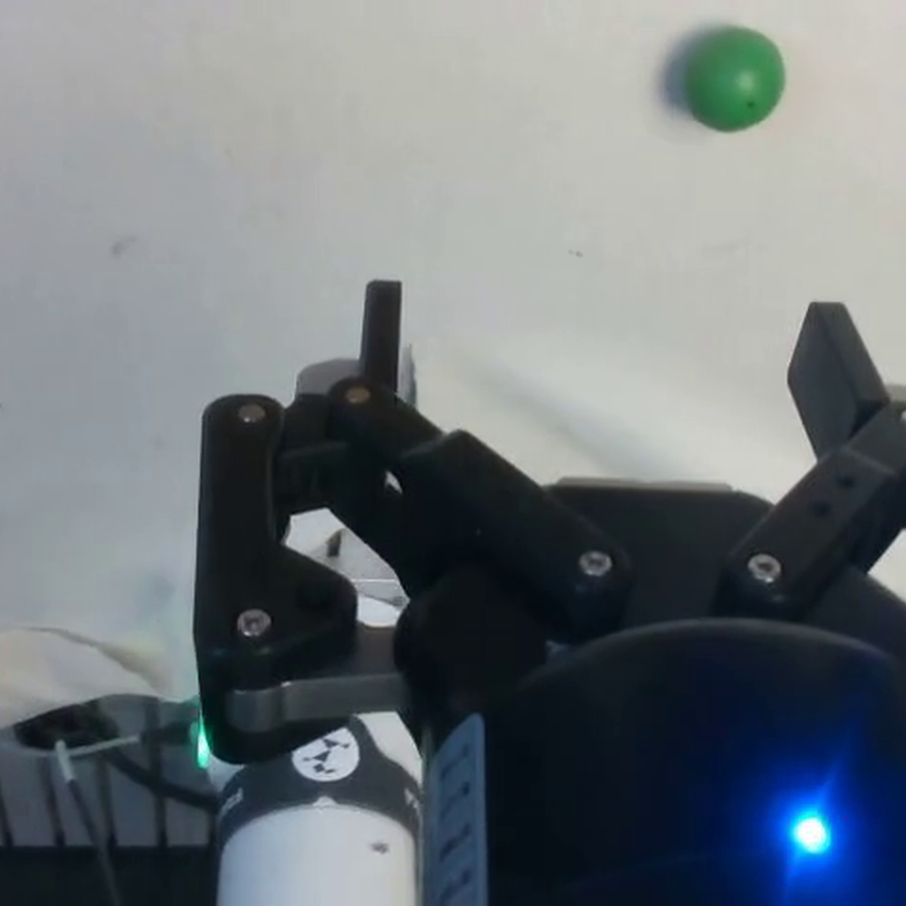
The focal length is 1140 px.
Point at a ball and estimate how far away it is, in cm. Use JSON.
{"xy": [733, 78], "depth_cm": 48.8}
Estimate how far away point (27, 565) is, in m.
0.716
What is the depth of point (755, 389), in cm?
65.3
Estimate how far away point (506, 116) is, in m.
0.532
